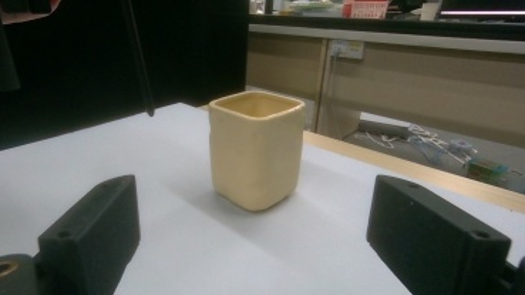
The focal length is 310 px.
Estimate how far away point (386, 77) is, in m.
1.48
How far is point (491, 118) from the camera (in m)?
1.29
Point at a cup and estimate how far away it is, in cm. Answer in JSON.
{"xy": [248, 137], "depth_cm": 29.5}
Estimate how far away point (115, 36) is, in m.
0.85
